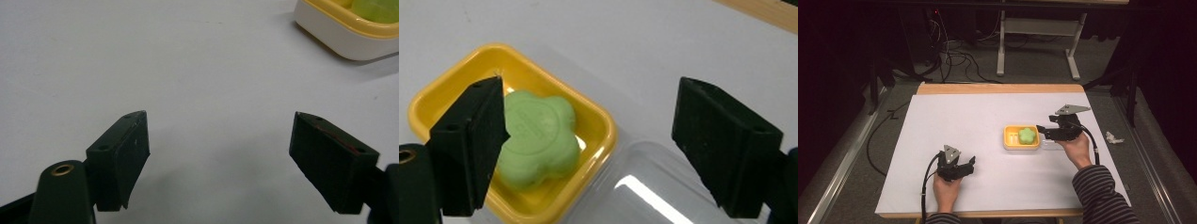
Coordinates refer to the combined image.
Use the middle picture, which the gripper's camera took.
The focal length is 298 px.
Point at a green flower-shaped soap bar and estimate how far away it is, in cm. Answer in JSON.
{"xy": [539, 137], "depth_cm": 17.8}
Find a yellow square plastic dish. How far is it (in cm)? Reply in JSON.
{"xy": [444, 93], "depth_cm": 22.1}
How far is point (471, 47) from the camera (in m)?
0.283
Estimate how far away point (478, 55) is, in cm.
23.3
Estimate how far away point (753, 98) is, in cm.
24.8
